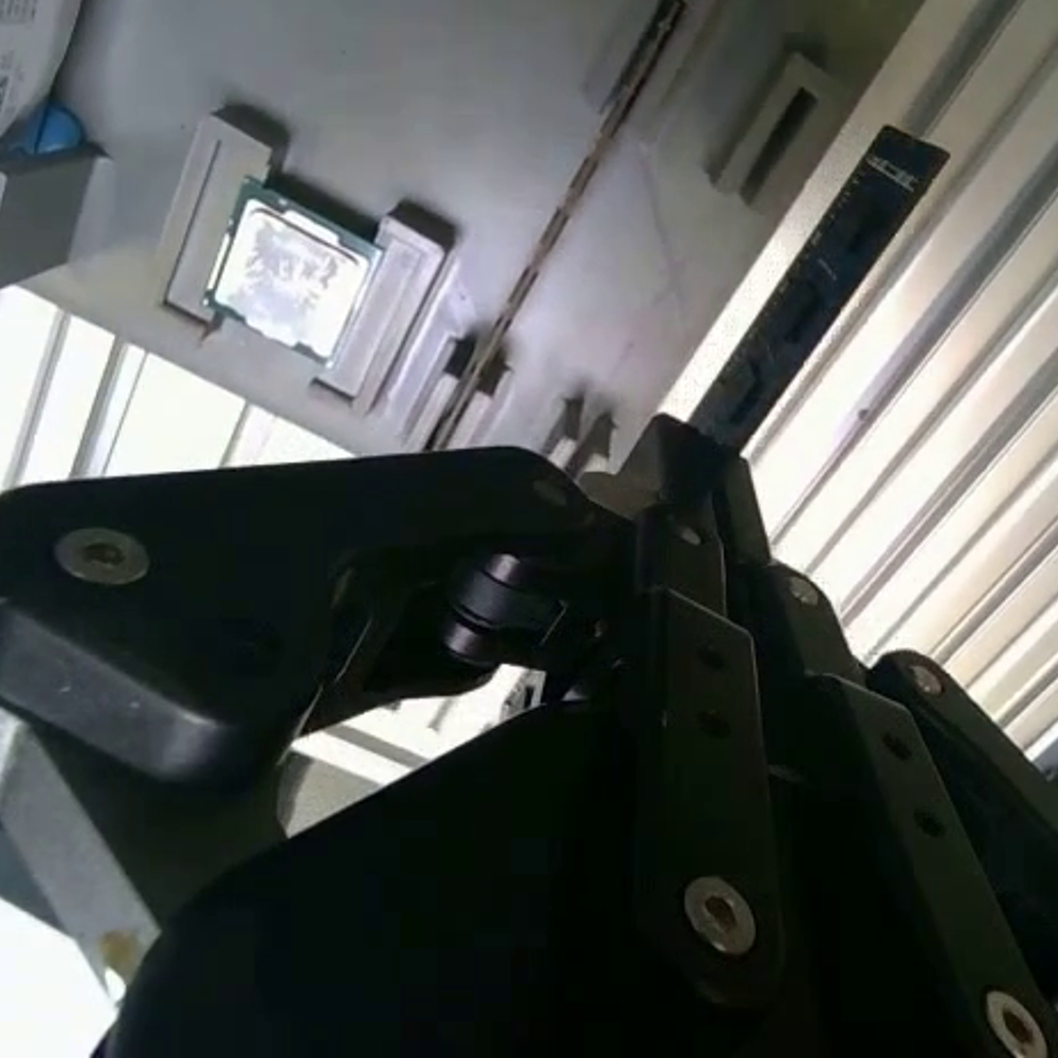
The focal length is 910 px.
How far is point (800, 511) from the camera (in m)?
0.291
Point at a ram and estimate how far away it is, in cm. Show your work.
Position in the image: (809, 305)
Opposite edges: (705, 434), (917, 138)
Size in the image = sqrt((917 - 705)^2 + (434 - 138)^2) = 364 px
Real size: about 5.5 cm
Distance = focal length * real size / size in the image = 910 * 5.5 / 364 = 13.8 cm
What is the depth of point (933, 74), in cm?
23.0
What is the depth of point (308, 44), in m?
0.218
